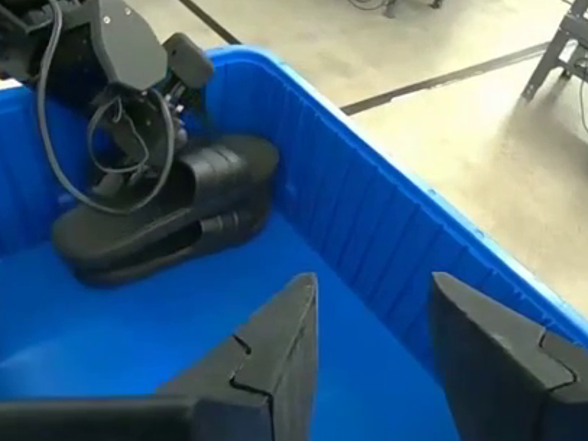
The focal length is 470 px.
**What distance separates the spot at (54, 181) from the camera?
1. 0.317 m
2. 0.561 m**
2

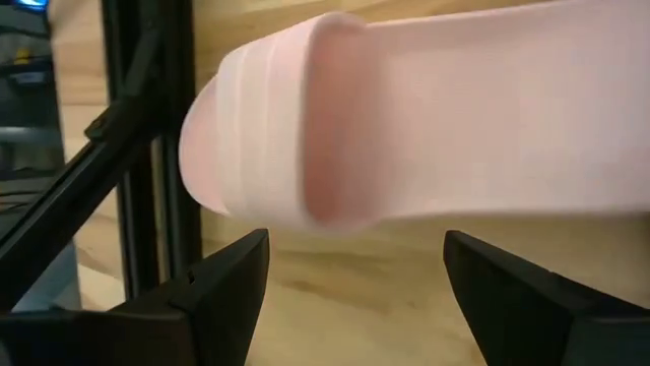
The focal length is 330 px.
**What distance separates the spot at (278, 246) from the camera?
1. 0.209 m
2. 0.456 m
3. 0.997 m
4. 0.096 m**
1

